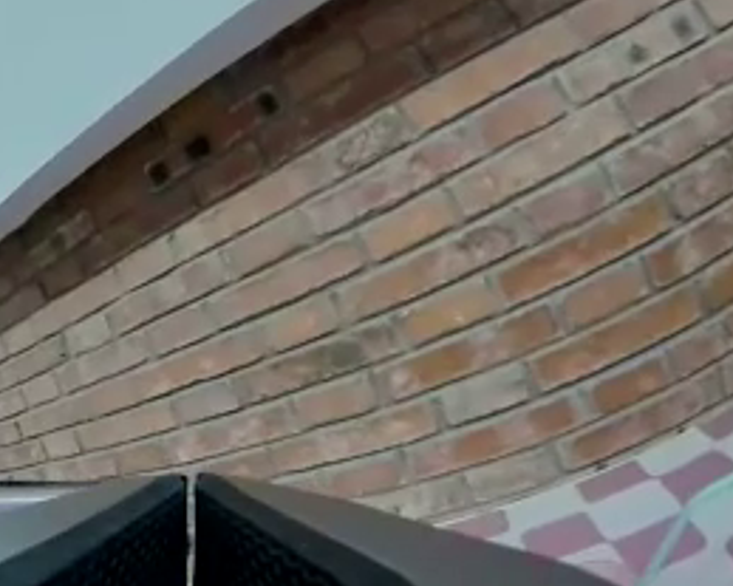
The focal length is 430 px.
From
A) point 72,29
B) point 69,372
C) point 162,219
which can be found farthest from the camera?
point 69,372

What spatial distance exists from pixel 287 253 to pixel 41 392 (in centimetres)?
57.8

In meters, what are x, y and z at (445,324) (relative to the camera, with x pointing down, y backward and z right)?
(0.039, -0.568, 0.100)

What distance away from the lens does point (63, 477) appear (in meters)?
0.68

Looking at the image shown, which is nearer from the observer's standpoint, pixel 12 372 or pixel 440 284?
pixel 440 284

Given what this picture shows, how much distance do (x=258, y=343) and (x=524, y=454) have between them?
38.8 cm

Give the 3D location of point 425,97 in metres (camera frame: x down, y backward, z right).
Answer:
(-0.239, -0.532, 0.085)

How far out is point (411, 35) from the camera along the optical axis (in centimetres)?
52.0

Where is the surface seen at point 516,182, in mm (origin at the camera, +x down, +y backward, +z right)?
(-129, -538, 186)

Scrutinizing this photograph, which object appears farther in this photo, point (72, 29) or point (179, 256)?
point (179, 256)

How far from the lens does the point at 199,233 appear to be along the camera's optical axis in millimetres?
581

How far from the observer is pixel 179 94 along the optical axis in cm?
48.9

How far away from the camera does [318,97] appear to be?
0.54m

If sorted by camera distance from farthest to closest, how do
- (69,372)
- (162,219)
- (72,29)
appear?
(69,372) > (162,219) > (72,29)

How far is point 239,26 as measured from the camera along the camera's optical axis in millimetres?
421

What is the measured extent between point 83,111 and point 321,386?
0.49 m

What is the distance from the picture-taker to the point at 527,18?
1.660 feet

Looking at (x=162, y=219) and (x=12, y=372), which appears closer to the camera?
(x=162, y=219)

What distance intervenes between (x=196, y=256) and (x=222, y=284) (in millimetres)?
58

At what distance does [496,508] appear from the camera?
23.36 inches

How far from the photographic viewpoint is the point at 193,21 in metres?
0.40

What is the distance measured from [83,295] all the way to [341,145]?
493mm

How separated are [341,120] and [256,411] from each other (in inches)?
16.77
